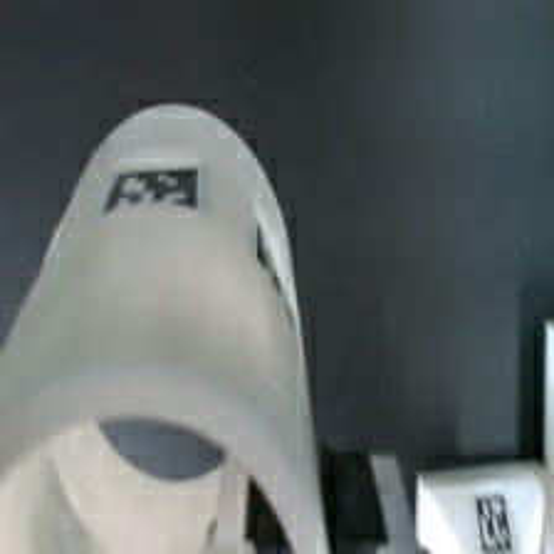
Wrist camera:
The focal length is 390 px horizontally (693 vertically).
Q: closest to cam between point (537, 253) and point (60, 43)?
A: Point (60, 43)
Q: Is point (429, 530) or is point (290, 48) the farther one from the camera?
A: Point (429, 530)
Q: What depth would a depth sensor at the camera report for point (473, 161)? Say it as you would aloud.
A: Twenty-four centimetres
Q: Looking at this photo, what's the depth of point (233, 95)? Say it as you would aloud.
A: Twenty-two centimetres
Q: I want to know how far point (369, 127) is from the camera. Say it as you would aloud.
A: Twenty-three centimetres
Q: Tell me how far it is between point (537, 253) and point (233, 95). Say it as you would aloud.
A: Twenty centimetres
